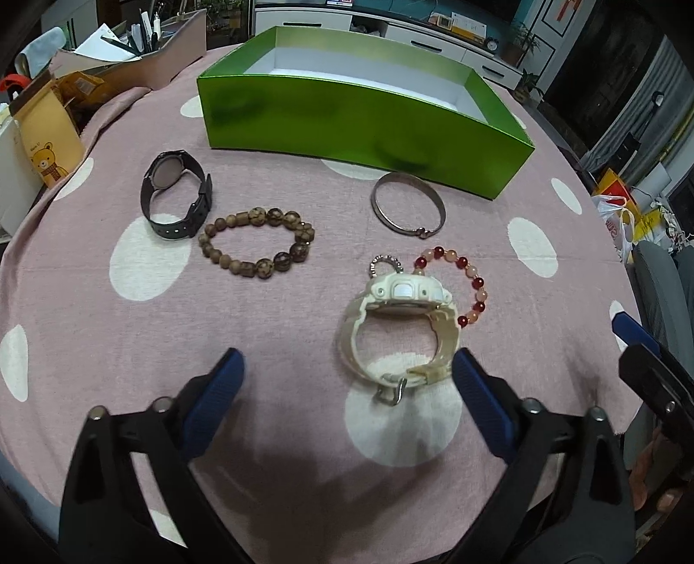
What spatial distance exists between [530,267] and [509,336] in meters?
0.078

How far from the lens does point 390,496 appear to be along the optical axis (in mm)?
110

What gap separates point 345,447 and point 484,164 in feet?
0.758

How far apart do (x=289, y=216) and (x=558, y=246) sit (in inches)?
10.92

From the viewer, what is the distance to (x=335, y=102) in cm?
15.9

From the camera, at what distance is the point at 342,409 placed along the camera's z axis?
13.1cm

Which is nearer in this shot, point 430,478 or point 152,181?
point 430,478

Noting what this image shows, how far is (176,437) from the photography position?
0.177 ft

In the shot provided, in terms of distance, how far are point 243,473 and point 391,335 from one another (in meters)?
0.118

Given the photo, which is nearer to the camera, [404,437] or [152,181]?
[404,437]

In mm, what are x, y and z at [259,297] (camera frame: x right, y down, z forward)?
(-51, 13, 151)

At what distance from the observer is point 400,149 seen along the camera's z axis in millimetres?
194

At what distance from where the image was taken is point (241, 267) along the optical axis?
0.151 meters

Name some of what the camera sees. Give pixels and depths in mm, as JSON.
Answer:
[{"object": "white watch", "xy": [401, 330], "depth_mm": 156}, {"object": "green box", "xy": [360, 126], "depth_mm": 177}]

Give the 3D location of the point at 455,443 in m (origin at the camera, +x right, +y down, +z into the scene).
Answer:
(0.066, 0.103, 0.129)

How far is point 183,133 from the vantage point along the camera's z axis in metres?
0.204

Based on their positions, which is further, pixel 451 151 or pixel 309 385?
pixel 451 151

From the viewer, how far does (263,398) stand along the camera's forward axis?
0.126 metres
